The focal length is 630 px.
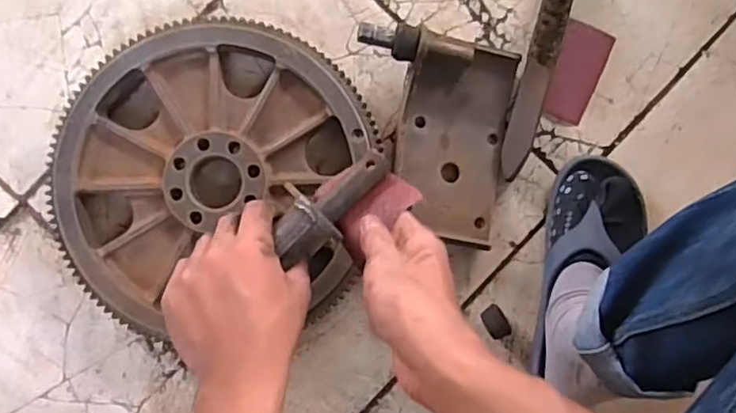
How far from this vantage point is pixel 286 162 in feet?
2.092

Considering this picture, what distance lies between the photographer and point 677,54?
0.661 metres

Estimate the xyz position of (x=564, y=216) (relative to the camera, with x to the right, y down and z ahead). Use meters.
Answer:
(0.196, 0.011, 0.614)

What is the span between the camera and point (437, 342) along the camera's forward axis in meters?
0.332

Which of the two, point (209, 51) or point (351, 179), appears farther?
point (209, 51)

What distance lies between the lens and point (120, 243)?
2.089 ft

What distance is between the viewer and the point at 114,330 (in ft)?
2.183

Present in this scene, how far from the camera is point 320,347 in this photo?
64.9cm

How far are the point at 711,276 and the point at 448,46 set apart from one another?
355 mm

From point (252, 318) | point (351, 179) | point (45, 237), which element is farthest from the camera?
point (45, 237)

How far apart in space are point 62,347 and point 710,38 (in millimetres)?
750

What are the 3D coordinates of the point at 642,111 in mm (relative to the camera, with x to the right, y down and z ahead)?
(290, -99, 658)

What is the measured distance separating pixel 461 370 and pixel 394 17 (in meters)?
0.456

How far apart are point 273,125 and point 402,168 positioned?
134 millimetres

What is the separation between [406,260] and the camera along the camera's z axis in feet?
1.199

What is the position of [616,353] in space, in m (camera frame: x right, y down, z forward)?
(0.191, 0.113, 0.462)

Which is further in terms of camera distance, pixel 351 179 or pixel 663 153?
pixel 663 153

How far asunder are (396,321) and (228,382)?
106 mm

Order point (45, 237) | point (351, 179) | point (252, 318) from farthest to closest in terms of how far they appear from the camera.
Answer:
point (45, 237), point (351, 179), point (252, 318)

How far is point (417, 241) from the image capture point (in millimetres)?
382

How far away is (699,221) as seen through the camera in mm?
406

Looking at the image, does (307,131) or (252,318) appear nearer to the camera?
(252,318)

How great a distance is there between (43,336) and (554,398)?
0.565m
